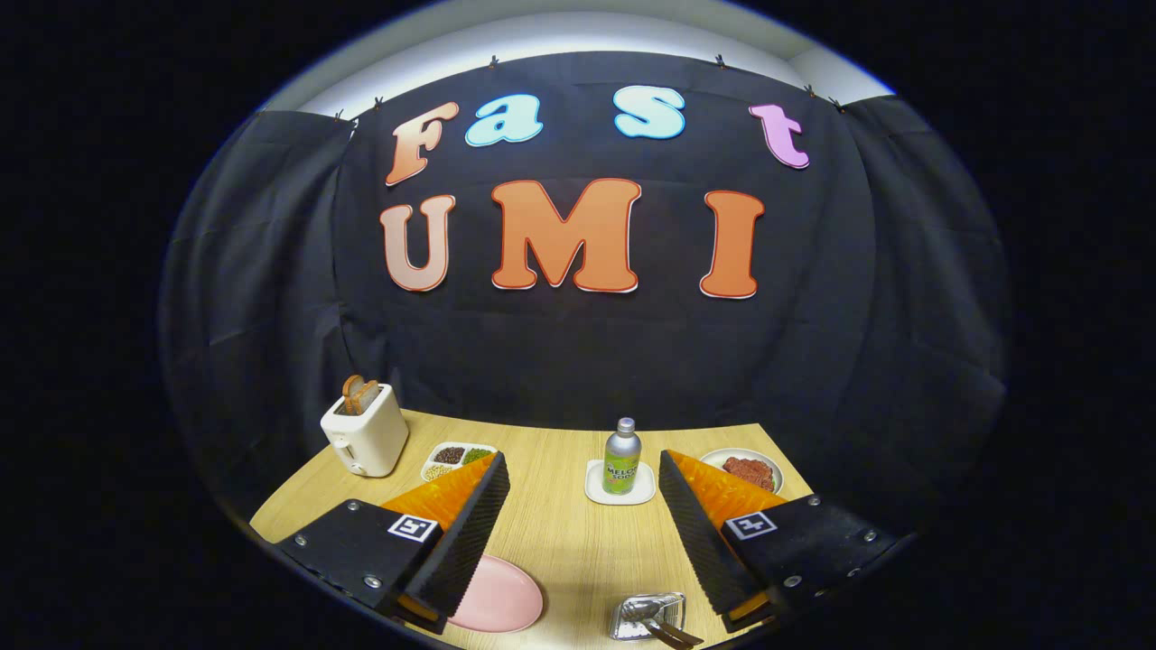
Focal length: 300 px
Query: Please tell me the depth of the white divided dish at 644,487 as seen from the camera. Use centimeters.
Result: Approximately 48 centimetres
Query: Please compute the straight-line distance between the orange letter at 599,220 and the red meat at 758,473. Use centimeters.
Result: Approximately 69 centimetres
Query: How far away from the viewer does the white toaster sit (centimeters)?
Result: Approximately 41 centimetres
